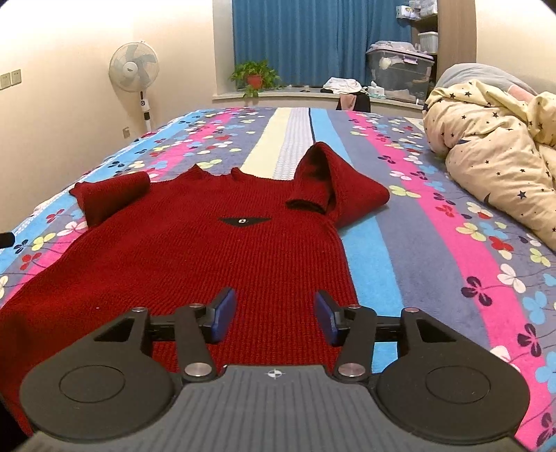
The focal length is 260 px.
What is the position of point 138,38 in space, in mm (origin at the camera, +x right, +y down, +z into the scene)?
(-1180, -1684, 1548)

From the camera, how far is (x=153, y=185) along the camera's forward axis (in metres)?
0.549

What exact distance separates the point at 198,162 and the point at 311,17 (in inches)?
92.05

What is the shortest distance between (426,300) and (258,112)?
1.360m

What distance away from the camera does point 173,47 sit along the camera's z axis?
163.9cm

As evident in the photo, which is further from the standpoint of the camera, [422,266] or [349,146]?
[349,146]

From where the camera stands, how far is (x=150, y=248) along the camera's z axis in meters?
0.369

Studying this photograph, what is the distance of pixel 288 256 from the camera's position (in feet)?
1.162

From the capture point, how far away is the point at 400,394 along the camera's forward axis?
45mm

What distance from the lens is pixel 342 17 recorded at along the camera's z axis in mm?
1853

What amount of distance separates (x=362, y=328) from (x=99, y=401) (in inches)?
3.11

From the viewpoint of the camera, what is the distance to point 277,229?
40.6 cm

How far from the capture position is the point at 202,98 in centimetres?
194.4

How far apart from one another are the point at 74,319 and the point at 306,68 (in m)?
2.735

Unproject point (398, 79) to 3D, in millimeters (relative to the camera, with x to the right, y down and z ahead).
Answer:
(1039, -1292, 1725)

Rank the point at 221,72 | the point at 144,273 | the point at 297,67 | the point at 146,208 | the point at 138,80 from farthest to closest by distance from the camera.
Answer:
the point at 297,67 → the point at 221,72 → the point at 138,80 → the point at 146,208 → the point at 144,273

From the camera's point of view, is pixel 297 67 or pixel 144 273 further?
pixel 297 67

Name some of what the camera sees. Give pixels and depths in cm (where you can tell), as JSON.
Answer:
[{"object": "star-printed quilt", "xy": [493, 156]}, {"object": "blue curtain", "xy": [312, 38], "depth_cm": 203.7}]
